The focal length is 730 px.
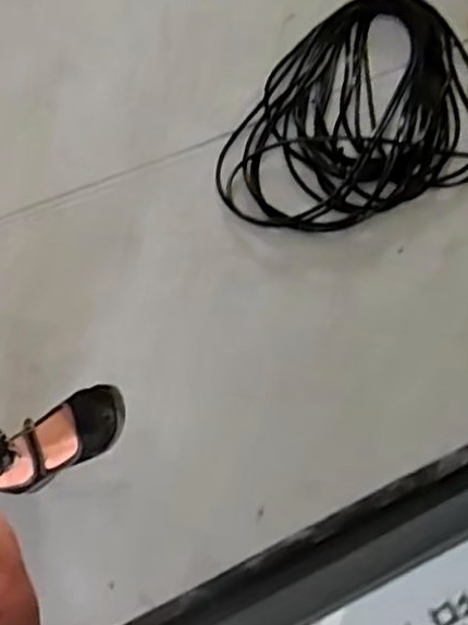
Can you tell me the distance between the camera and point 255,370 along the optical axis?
111.1 cm

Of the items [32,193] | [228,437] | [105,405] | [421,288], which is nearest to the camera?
[105,405]

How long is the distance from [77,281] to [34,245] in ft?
0.369

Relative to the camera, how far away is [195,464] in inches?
40.71

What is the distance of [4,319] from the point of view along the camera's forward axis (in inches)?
47.22

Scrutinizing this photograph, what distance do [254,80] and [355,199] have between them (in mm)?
352

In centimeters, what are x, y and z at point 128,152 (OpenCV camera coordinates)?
(-20.5, -30.6, 138.9)

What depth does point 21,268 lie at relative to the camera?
124.9cm

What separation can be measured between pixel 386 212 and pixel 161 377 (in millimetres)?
492

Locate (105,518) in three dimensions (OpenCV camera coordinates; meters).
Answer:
(-0.183, 0.289, 1.005)

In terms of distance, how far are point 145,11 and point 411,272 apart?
0.964 meters

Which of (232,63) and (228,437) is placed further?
(232,63)

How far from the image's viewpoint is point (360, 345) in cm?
113.2

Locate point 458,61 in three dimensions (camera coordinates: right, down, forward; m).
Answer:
(0.422, -0.477, 1.439)

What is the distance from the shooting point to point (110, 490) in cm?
102.7

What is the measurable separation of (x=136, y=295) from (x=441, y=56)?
75.5cm

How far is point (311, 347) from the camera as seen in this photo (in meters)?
1.130

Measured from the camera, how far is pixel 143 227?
128.4 cm

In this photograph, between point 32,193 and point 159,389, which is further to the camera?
point 32,193

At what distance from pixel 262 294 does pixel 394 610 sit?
3.267 ft

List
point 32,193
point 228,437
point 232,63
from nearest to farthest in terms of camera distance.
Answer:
point 228,437 < point 32,193 < point 232,63

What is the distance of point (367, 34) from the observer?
1437mm
